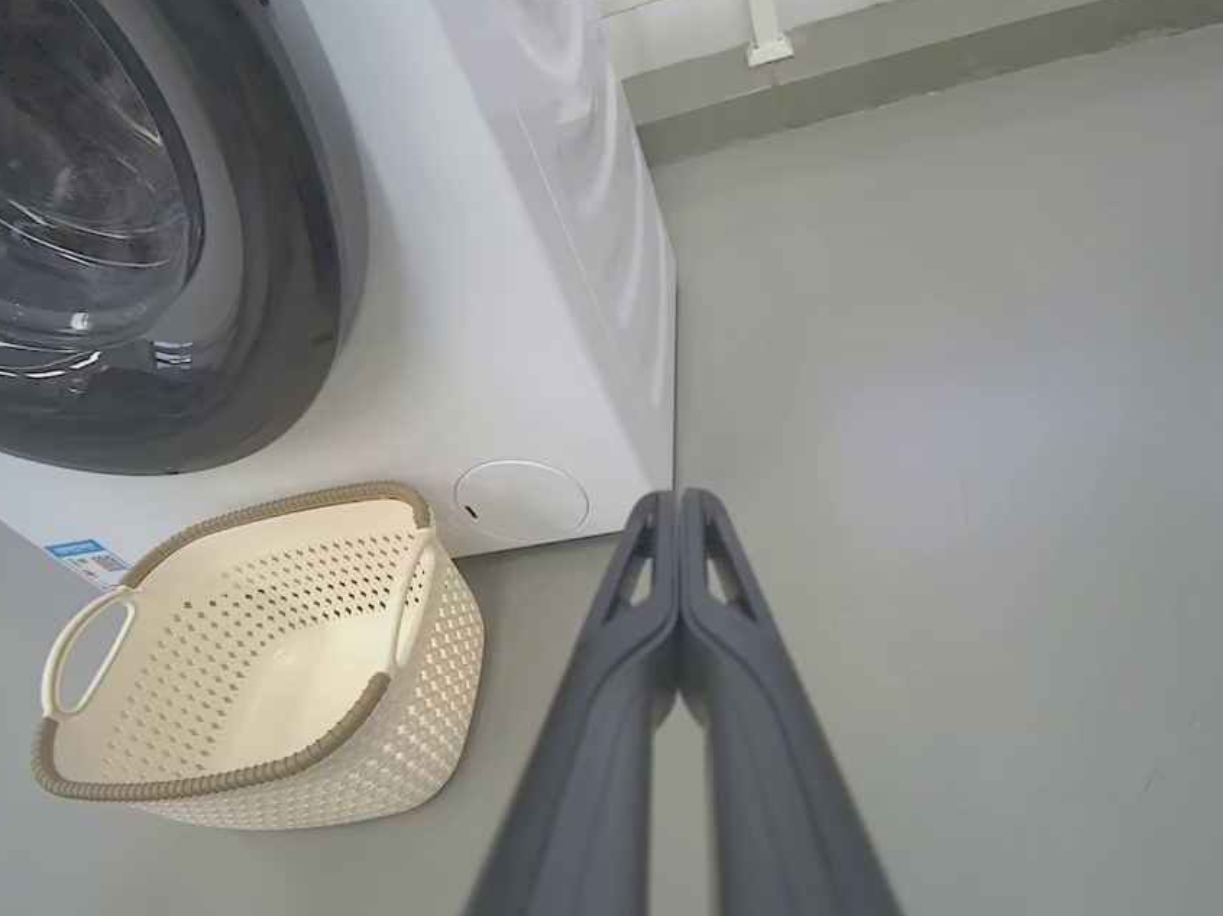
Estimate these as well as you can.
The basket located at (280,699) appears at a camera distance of 22.7in.
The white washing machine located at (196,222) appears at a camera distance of 13.8in.
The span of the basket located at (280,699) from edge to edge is 11.8in.
